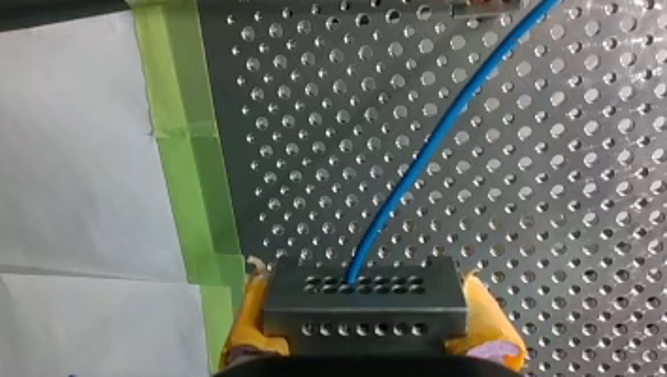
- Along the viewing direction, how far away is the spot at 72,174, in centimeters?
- Around 46.6 cm.
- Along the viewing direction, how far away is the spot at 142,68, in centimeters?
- Around 42.5 cm.
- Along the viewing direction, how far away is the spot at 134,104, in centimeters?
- Around 43.3 cm.
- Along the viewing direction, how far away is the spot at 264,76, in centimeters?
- Around 40.2 cm.
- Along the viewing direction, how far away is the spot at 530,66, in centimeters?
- Around 35.7 cm.
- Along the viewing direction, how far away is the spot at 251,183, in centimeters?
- Around 42.5 cm.
